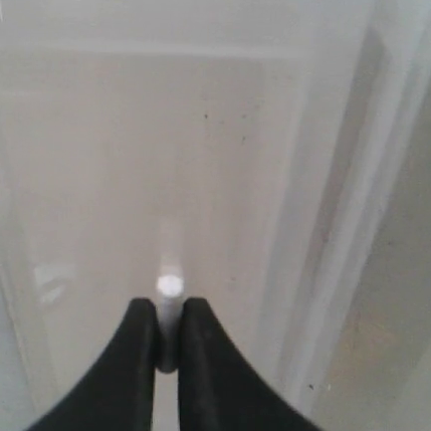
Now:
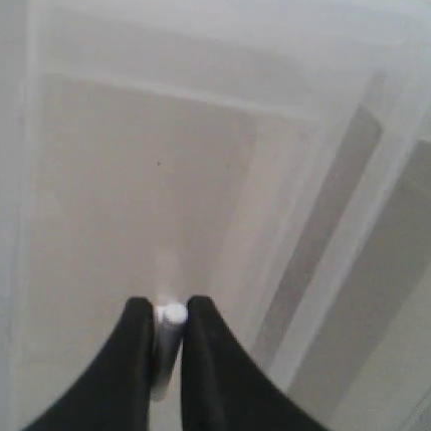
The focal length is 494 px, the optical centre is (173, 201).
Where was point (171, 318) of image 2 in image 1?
moved
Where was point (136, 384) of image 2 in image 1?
on the gripper
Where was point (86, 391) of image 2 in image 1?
on the gripper
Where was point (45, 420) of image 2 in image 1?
on the gripper
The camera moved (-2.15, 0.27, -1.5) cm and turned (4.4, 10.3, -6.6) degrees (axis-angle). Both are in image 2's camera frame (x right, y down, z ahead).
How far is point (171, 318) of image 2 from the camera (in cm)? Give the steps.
In image 1: it moved, so can't triangulate
Estimated depth ~ 10.1 cm
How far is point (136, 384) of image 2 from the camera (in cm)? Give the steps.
In image 1: it moves with the camera, so can't triangulate
Estimated depth ~ 7.9 cm
